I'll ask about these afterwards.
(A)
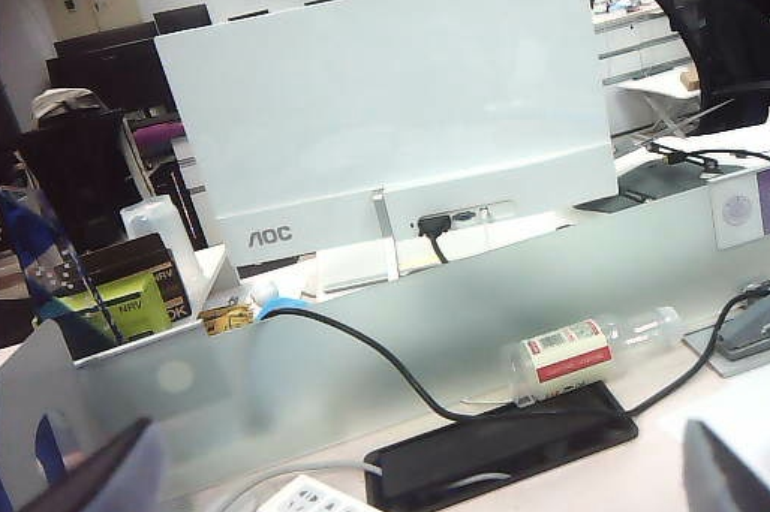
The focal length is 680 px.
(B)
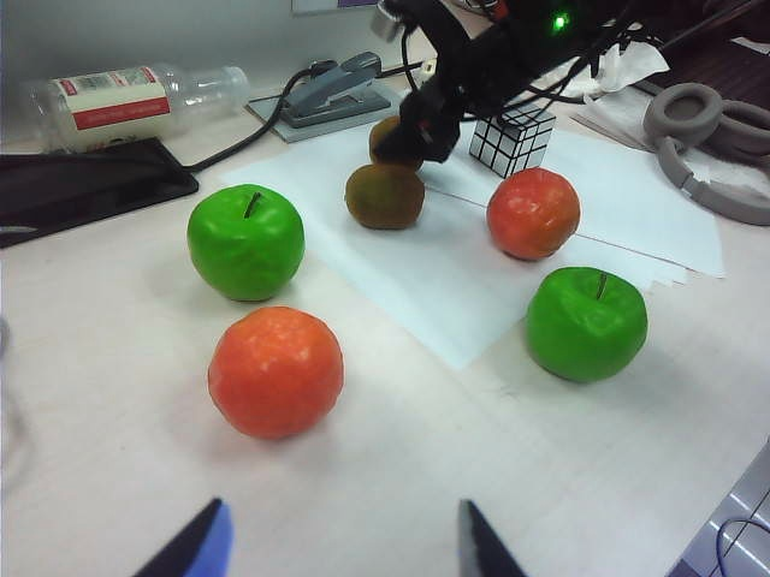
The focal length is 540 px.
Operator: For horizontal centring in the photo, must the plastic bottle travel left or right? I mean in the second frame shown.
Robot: right
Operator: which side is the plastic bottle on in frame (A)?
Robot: right
